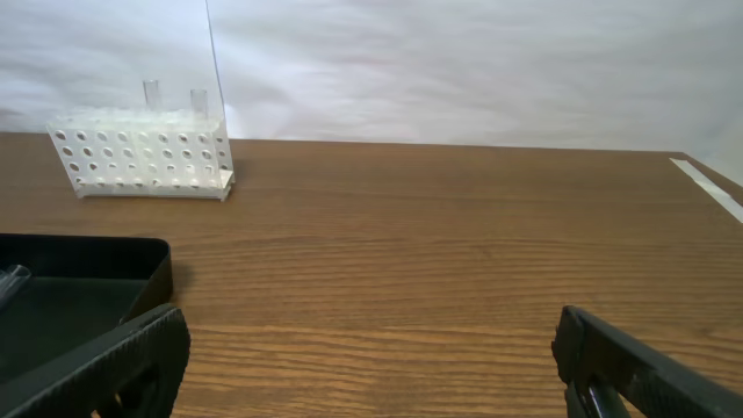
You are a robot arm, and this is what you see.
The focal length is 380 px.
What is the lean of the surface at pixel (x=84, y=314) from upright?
89°.
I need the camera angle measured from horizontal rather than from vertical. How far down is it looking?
33°.
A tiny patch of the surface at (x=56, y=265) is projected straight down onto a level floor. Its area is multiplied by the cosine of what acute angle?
83°.
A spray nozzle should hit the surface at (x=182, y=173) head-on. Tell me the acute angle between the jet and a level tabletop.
1°.
